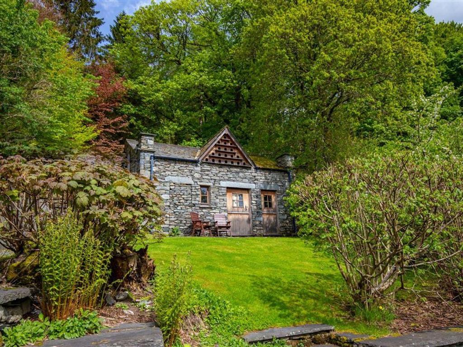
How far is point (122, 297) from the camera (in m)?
4.832
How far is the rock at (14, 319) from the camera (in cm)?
371.3
